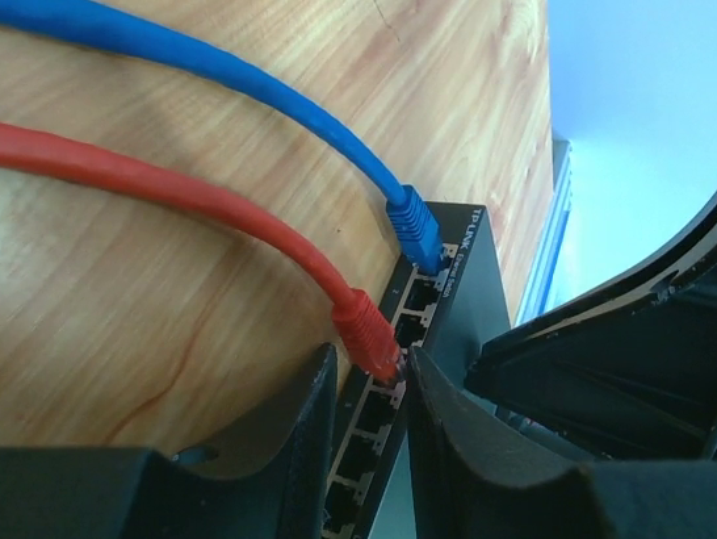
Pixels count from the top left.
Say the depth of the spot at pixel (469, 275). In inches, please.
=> Somewhere near 7.2 inches.
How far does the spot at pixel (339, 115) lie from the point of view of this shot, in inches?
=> Its depth is about 5.7 inches.
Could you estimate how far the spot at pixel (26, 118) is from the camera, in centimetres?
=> It's 7.4 centimetres away.
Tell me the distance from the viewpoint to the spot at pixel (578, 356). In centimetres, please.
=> Close to 16.4 centimetres.
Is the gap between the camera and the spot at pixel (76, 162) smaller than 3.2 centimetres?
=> No
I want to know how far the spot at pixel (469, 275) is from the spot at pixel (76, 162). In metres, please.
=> roughly 0.134 metres
